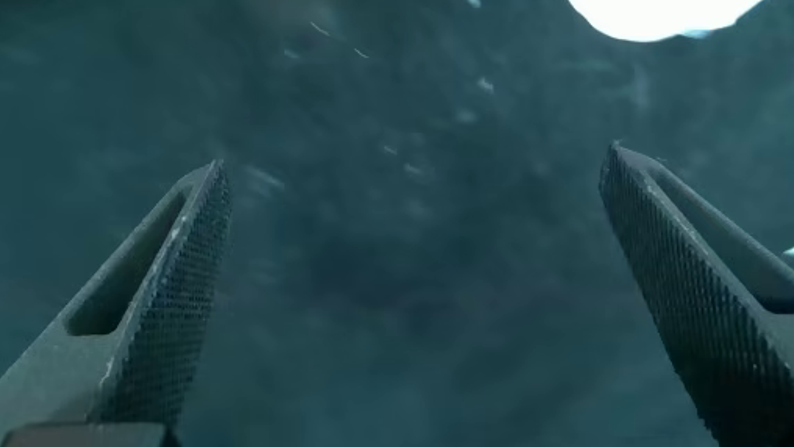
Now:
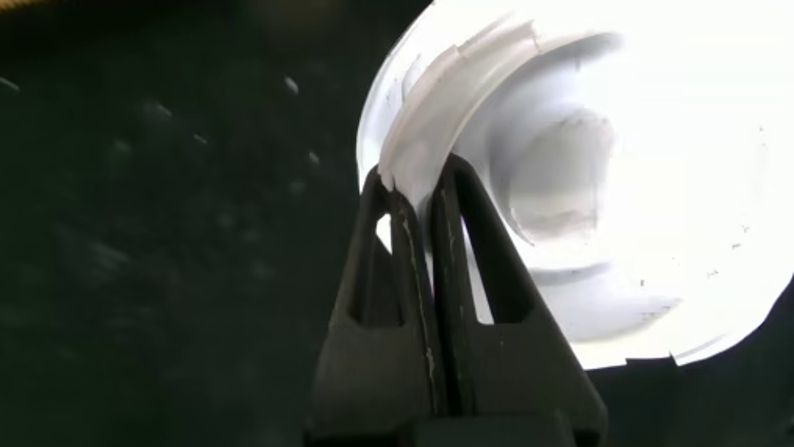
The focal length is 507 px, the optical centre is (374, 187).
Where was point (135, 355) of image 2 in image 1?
[280, 296]
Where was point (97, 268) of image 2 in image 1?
[252, 193]
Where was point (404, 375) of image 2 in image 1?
on the gripper
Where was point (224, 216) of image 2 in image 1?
[392, 142]
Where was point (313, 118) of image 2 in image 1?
[498, 35]
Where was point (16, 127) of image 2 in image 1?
[182, 22]
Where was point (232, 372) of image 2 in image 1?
[378, 322]
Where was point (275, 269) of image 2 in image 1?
[438, 208]
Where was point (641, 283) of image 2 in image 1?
out of view
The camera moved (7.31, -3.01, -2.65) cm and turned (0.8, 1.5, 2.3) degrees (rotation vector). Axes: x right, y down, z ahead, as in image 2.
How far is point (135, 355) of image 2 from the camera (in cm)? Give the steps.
Same point in image 1: (280, 296)
Lens distortion: small
Without the rotation = (280, 296) rotated by (-0.8, -1.5, -2.3) degrees = (271, 308)
Disparity in x = 271 − 135 = 136 px
Pixels from centre = 271 − 374 = -103 px
Depth = (focal length × move right − pixels from centre × move ahead) ÷ disparity = (507 × 7.31 − (-103) × (-2.65)) ÷ 136 = (3706.17 − 272.95) ÷ 136 = 3433.22 ÷ 136 = 25.2 cm
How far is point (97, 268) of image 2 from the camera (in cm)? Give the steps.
Same point in image 1: (252, 193)
Lens distortion: small
Without the rotation = (252, 193) rotated by (-0.8, -1.5, -2.3) degrees = (238, 205)
Disparity in x = 238 − 97 = 141 px
Pixels from centre = 238 − 374 = -136 px
Depth = (focal length × move right − pixels from centre × move ahead) ÷ disparity = (507 × 7.31 − (-136) × (-2.65)) ÷ 141 = (3706.17 − 360.4) ÷ 141 = 3345.77 ÷ 141 = 23.7 cm
